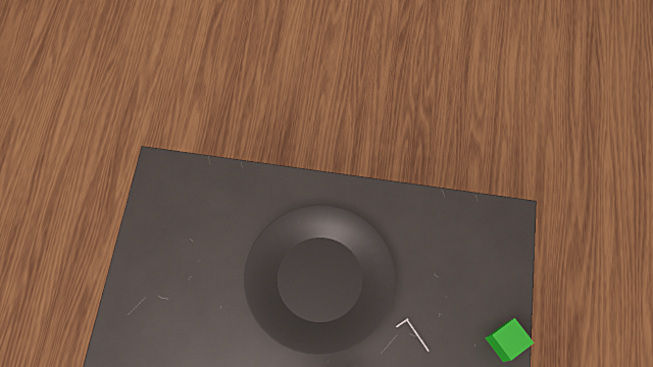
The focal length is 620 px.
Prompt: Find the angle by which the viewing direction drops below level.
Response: 71°.

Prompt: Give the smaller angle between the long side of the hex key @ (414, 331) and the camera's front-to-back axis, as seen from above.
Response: 34°.

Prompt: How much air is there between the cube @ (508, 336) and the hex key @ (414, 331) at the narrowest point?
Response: 3 in.

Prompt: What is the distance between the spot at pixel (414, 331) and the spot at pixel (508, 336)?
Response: 4 in.

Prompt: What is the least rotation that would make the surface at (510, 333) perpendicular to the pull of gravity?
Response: 0°.

